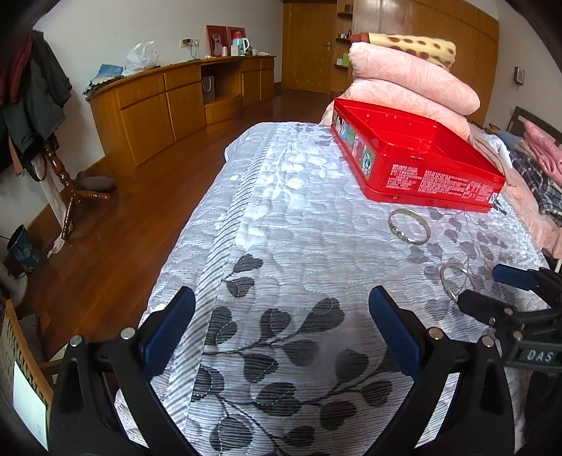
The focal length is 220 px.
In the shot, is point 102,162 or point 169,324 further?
point 102,162

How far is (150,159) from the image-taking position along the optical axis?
4.154 feet

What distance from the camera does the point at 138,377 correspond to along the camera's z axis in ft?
0.138

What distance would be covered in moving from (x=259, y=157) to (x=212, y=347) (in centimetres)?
23.7

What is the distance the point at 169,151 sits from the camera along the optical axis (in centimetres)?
137.4

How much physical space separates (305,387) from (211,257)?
0.379 ft

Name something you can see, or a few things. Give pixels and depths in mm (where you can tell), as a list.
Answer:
- coat rack [59, 168]
- wooden cabinet [172, 102]: 1181 mm

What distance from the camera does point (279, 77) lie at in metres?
3.276

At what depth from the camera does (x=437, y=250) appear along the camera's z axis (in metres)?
0.175

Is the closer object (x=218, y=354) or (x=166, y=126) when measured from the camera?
(x=218, y=354)

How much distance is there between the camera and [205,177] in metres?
1.138

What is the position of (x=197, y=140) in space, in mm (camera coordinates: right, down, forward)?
(-660, -704, 1493)

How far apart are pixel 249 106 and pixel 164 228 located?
1.911 m

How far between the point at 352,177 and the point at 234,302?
0.670 ft

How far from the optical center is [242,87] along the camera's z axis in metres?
1.868

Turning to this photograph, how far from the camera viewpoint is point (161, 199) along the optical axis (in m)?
1.003

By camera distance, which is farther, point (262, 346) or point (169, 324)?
point (262, 346)

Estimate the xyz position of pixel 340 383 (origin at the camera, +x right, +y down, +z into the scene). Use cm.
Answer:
(3.4, 9.0, 10.1)
